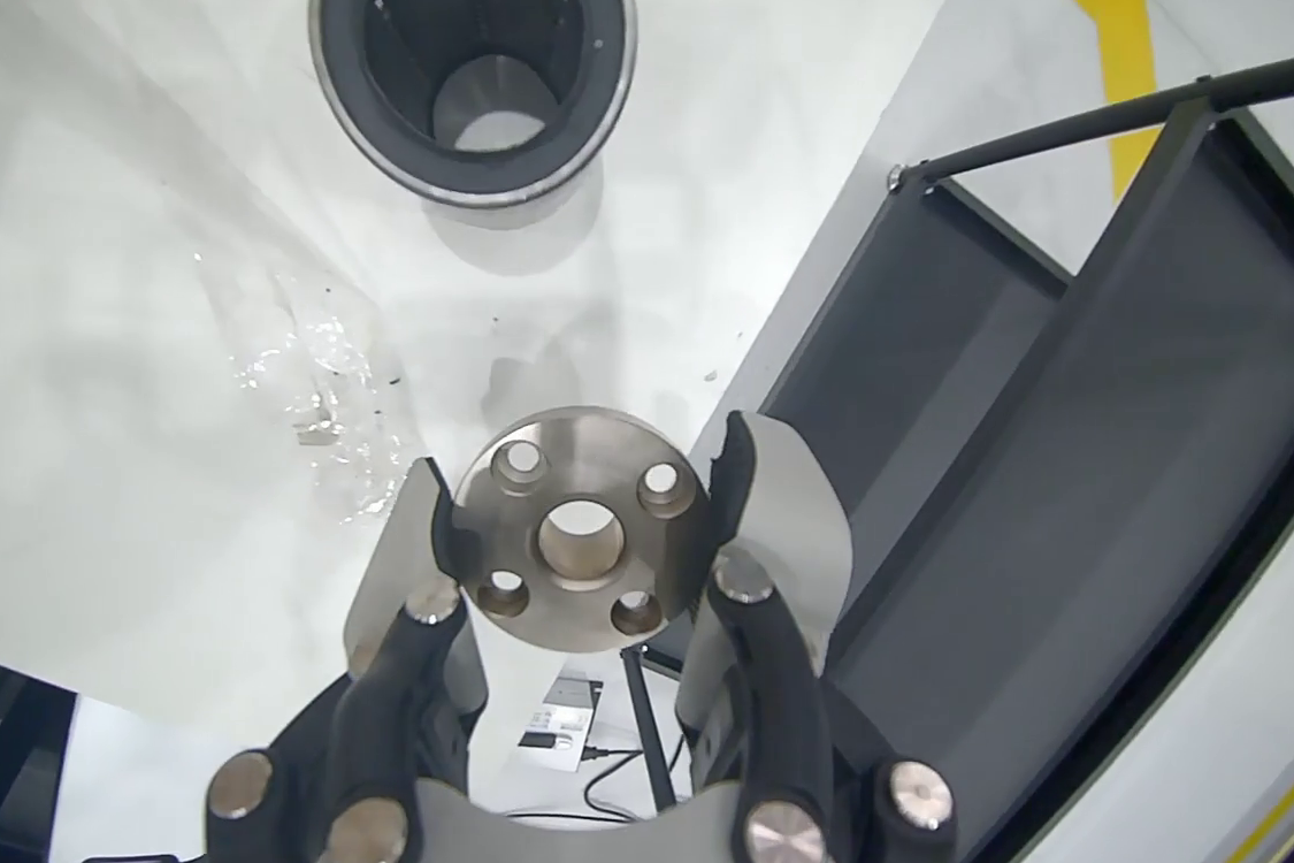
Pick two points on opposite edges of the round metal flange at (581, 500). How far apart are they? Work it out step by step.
True span ≈ 5.0 cm
Edges: (581, 407), (581, 651)
Apparent span = 651 - 407 = 244 px
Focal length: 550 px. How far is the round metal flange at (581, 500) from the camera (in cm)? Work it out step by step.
Depth = focal length * true span / apparent span = 550 * 5.0 / 244 = 11.3 cm
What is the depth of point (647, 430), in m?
0.11
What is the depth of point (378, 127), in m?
0.09
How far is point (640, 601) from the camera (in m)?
0.12
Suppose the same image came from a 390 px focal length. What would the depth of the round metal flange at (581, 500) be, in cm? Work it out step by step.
Depth = focal length * true span / apparent span = 390 * 5.0 / 244 = 8.0 cm
